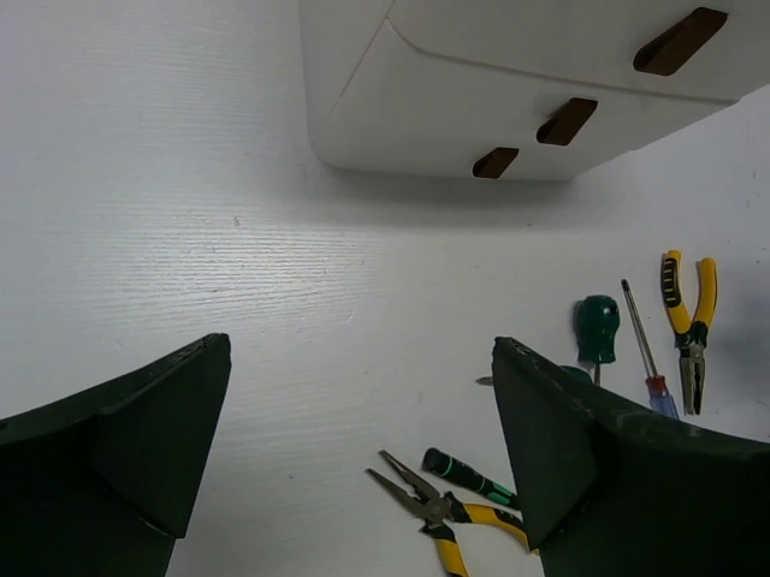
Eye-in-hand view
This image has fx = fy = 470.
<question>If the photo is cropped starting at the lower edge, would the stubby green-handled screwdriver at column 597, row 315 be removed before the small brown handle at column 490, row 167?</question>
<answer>Yes.</answer>
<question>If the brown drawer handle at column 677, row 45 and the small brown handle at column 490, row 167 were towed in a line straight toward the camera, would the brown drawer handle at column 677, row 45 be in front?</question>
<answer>Yes.</answer>
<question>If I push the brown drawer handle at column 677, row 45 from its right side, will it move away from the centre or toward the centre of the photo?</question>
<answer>Toward the centre.</answer>
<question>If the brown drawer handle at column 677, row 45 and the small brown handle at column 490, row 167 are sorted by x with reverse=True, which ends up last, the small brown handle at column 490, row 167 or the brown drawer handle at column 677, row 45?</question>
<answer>The small brown handle.</answer>
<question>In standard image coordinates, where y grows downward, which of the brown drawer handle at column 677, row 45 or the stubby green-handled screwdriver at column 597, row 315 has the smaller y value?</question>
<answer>The brown drawer handle.</answer>
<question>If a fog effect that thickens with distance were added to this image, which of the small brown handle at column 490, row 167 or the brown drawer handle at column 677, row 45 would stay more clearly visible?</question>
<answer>The brown drawer handle.</answer>
